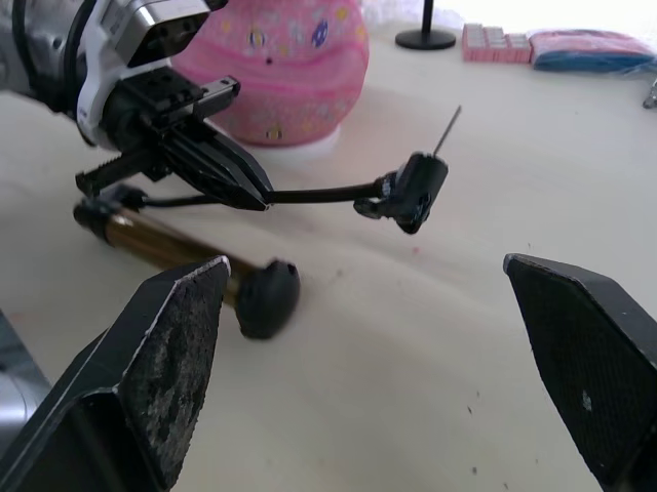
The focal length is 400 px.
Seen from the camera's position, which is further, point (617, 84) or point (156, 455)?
point (617, 84)

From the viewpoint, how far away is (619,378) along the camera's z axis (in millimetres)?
63

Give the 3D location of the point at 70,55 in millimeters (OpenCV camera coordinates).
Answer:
(-144, -104, 219)

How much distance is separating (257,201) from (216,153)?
3.9cm

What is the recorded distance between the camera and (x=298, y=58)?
343 mm

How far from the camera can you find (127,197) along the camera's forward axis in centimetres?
29.8

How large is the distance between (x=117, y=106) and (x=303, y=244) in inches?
5.60

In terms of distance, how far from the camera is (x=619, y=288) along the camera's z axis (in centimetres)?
7.2

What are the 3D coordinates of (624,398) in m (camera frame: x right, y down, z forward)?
(0.047, 0.024, 0.062)

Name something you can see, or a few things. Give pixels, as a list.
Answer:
- needle [449, 129]

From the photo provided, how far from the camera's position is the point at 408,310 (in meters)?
0.237

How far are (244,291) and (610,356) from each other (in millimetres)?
179

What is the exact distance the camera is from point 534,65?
21.47 inches

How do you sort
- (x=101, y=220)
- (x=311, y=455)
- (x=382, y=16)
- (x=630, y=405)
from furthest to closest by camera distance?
(x=382, y=16) → (x=101, y=220) → (x=311, y=455) → (x=630, y=405)

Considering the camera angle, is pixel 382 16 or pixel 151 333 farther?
pixel 382 16

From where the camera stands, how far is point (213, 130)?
0.242 m

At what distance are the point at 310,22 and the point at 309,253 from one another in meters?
0.210

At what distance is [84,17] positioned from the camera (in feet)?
0.691
